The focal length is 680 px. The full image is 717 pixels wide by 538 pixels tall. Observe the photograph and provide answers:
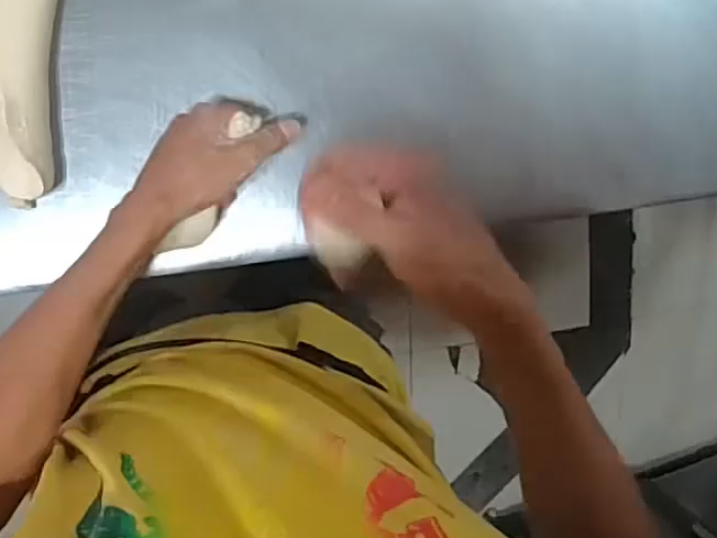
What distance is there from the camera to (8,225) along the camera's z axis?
20.62 inches

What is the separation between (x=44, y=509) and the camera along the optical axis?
27.9 cm

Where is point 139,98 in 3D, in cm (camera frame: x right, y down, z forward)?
(-18.5, -14.7, 54.3)

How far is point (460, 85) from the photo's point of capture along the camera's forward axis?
61.4 centimetres

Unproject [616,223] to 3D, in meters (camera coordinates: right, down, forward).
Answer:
(0.672, -0.107, 1.643)

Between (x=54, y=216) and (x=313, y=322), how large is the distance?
0.241m

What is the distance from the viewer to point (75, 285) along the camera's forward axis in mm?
402

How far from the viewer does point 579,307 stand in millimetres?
1651

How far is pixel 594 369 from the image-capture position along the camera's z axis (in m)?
1.671

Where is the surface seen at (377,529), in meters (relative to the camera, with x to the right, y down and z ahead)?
(0.011, 0.104, 0.257)

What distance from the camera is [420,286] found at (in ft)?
1.146

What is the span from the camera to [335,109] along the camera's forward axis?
1.918ft

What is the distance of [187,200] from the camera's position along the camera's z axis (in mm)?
441
